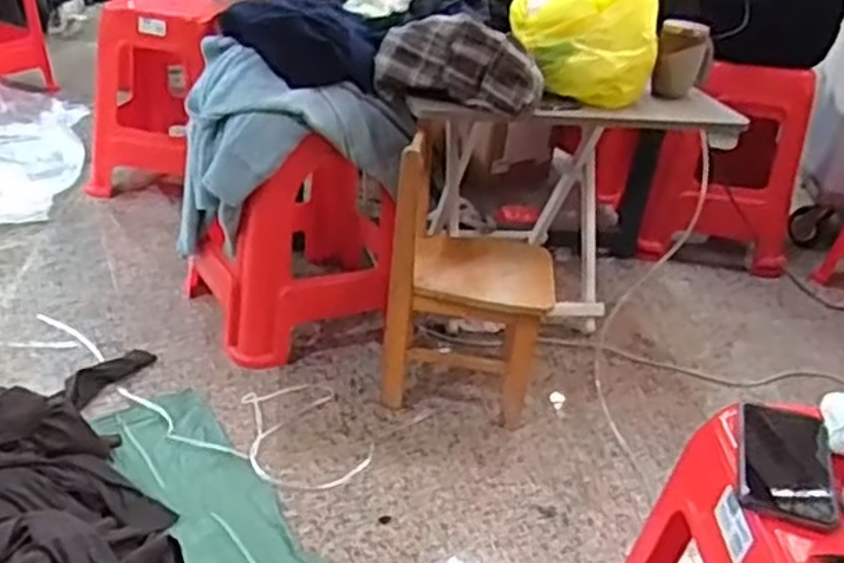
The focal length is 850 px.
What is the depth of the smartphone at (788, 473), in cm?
76.0
